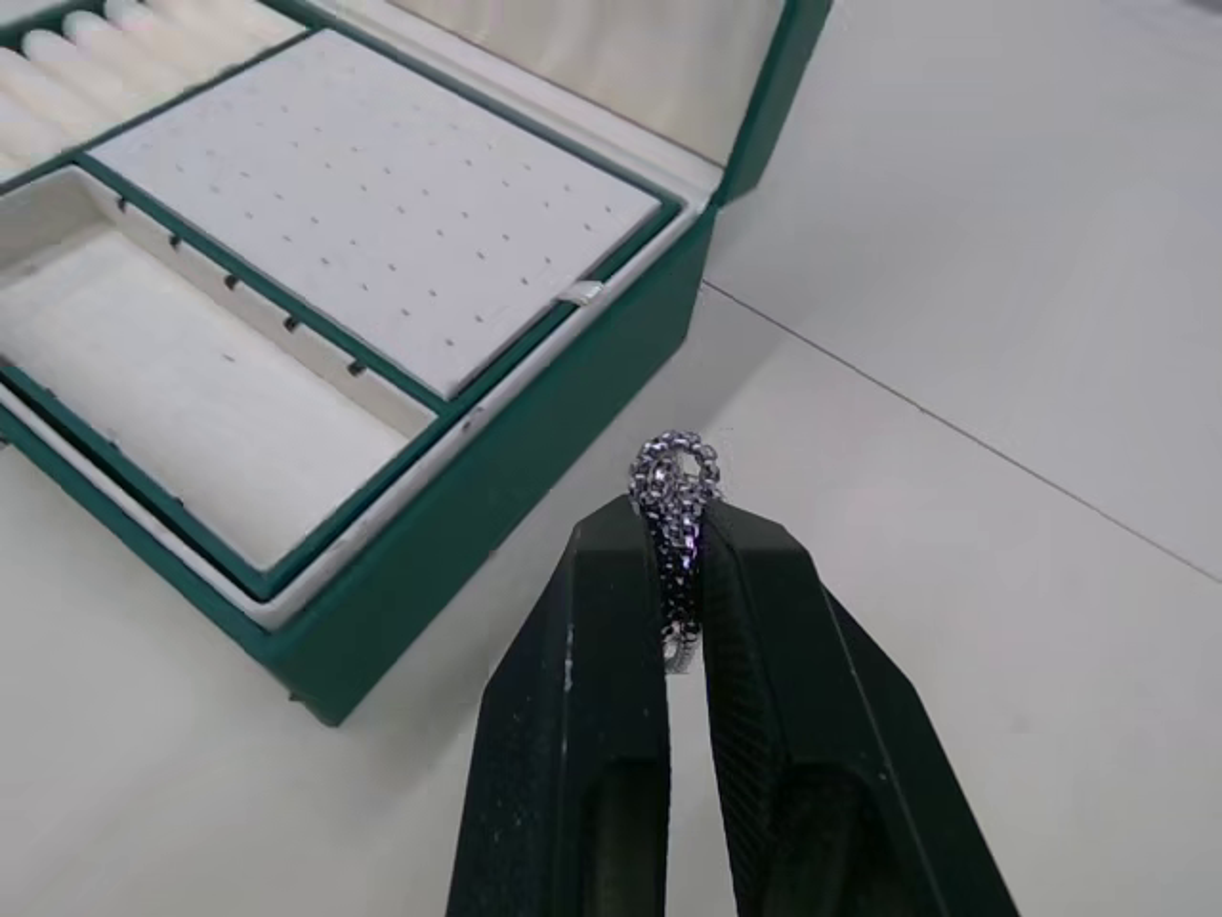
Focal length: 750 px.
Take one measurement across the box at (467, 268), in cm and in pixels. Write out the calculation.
Actual size ≈ 16.7 cm
Endpoints: (225, 50), (621, 406)
Size in pixels = √((621 - 225)² + (406 - 50)²) = 532 px
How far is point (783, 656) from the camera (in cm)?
6.5
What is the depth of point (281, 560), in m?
0.15
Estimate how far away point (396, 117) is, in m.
0.22
